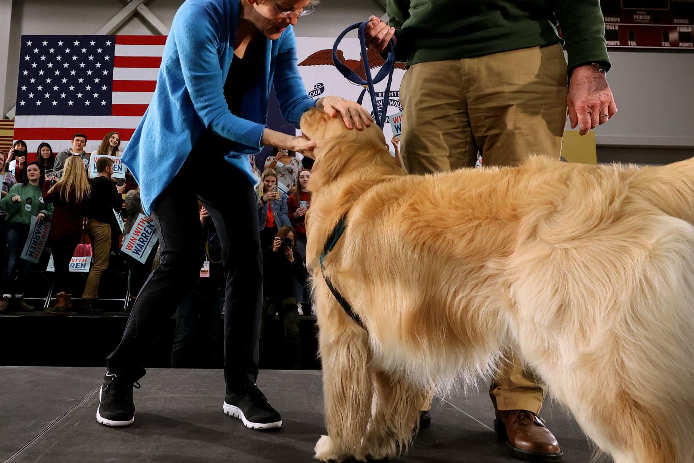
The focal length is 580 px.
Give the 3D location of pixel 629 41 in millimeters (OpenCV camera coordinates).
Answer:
(4675, -3255, 10617)

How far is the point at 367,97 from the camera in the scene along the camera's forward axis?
8974 mm

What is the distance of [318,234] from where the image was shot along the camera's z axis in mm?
1828

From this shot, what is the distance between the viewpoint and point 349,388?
1.80m

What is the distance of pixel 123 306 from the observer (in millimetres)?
5944

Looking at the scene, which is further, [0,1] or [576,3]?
[0,1]

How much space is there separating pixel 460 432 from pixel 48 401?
1611 millimetres

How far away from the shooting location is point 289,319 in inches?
192

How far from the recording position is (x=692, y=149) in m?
10.6

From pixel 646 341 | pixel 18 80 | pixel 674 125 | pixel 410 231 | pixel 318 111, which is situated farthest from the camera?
pixel 674 125

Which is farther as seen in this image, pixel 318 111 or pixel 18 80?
pixel 18 80

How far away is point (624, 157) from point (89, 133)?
8720mm

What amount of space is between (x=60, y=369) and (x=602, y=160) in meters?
9.61

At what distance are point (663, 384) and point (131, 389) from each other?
5.40 feet

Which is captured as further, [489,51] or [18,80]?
[18,80]

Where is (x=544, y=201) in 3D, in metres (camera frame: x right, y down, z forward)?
(0.42, -0.07, 1.38)

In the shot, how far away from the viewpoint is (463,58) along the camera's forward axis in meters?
2.09

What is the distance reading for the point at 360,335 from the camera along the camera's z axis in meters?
1.81

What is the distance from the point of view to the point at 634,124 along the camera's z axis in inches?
418

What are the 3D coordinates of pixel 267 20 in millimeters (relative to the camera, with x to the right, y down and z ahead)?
(-295, -769, 2063)

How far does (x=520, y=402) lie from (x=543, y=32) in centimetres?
123

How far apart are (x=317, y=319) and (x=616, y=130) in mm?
10000

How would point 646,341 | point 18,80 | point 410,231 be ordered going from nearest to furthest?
point 646,341 → point 410,231 → point 18,80
